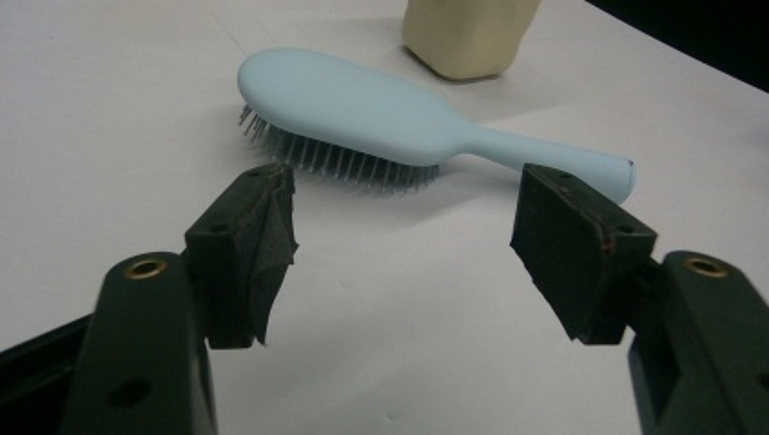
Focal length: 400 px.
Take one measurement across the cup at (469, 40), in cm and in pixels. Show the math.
Actual span ≈ 9.5 cm
Endpoints: (403, 40), (521, 40)
Apparent span = 521 - 403 = 118 px
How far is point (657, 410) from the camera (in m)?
0.07
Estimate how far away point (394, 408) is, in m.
0.14
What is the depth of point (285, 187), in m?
0.10
